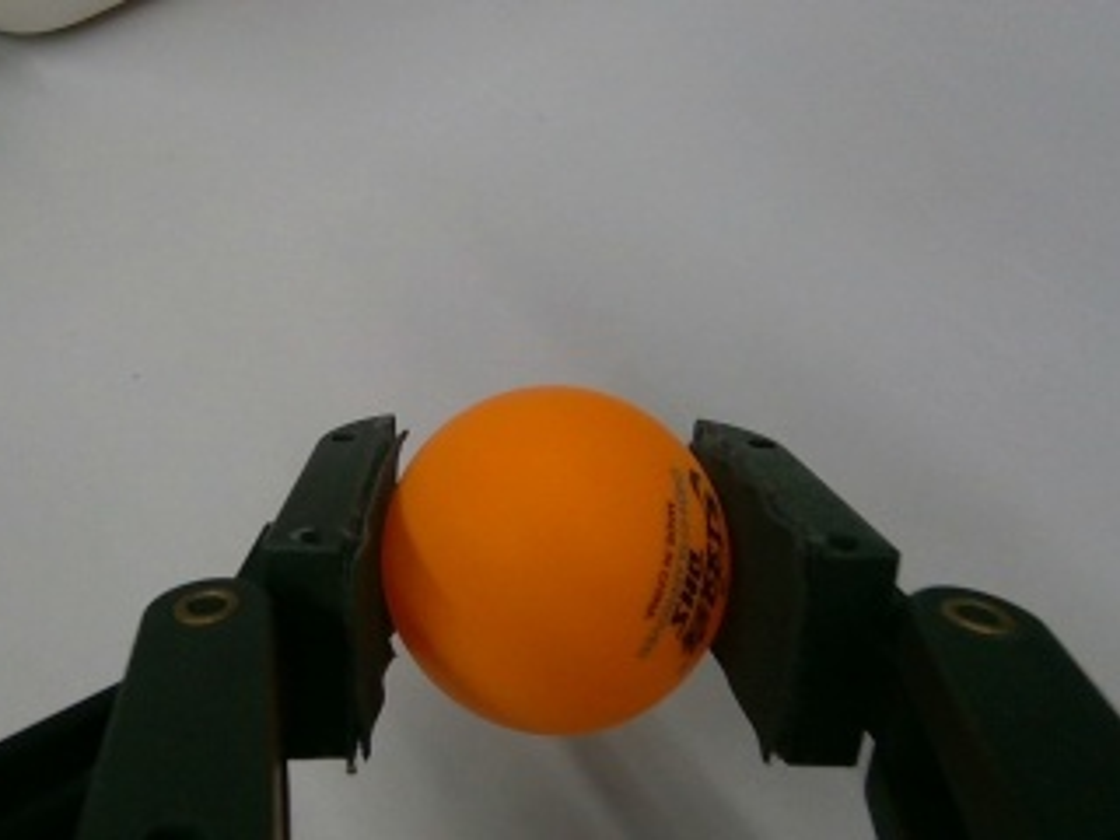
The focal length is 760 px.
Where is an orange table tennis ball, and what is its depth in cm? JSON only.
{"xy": [554, 540], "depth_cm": 7.2}
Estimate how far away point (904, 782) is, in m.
0.065
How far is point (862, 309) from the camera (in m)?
0.169
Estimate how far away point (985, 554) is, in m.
0.141
